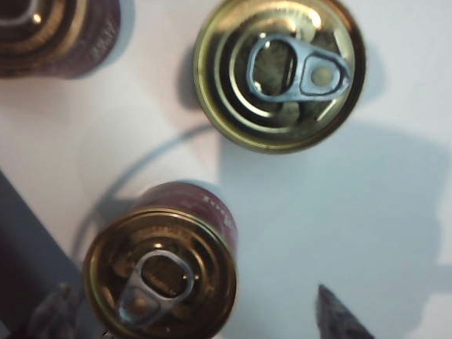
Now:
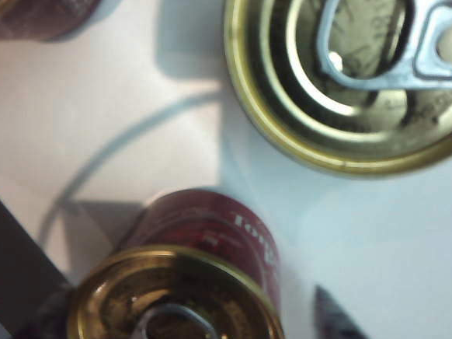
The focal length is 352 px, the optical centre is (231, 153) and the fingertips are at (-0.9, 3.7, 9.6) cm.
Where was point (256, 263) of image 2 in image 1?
[218, 221]
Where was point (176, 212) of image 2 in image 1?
[164, 192]
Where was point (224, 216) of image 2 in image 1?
[196, 195]
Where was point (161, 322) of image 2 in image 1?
[153, 265]
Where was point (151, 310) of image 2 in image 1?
[145, 256]
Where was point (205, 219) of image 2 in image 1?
[183, 195]
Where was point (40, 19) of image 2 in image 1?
[75, 64]
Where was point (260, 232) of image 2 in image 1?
[222, 208]
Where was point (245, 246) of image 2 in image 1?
[210, 211]
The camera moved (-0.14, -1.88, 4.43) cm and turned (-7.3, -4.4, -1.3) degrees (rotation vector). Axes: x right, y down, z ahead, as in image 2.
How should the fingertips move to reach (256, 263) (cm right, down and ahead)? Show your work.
In image 1: (218, 221)
Lens distortion: small
With the camera's turn undone = (218, 221) rotated by (7.3, 4.4, 1.3) degrees = (244, 175)
Shift in y = 175 - 263 = -88 px
Pixels from centre = 175 - 153 = 22 px
Depth = (focal length × move down - pixels from centre × move ahead) / shift = (352 × (-1.88) - 22 × 4.43) / (-88) = (-661.76 - 97.46) / (-88) = -759.22 / (-88) = 8.6 cm
Right of the camera = (x - centre x) × depth / focal length = (256 - 231) × 8.6 / 352 = 0.6 cm
Down from the camera = (y - centre y) × depth / focal length = (263 - 153) × 8.6 / 352 = 2.7 cm
Offset = (right, down, depth) - fingertips = (0.6, 2.7, 8.6) - (-0.9, 3.7, 9.6) = (1.5, -1.0, -1.0) cm
Would the fingertips close on that exact spot? maybe
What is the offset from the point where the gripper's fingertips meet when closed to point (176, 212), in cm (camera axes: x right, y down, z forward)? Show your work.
In image 1: (164, 192)
Lens distortion: small
With the camera's turn undone = (164, 192) rotated by (7.3, 4.4, 1.3) degrees = (192, 146)
Shift in y = 146 - 212 = -66 px
Pixels from centre = 146 - 153 = -7 px
Depth = (focal length × move down - pixels from centre × move ahead) / shift = (352 × (-1.88) - (-7) × 4.43) / (-66) = (-661.76 - (-31.01)) / (-66) = -630.75 / (-66) = 9.6 cm
Right of the camera = (x - centre x) × depth / focal length = (176 - 231) × 9.6 / 352 = -1.5 cm
Down from the camera = (y - centre y) × depth / focal length = (212 - 153) × 9.6 / 352 = 1.6 cm
Offset = (right, down, depth) - fingertips = (-1.5, 1.6, 9.6) - (-0.9, 3.7, 9.6) = (-0.6, -2.1, 0.0) cm
Would the fingertips close on that exact spot? no
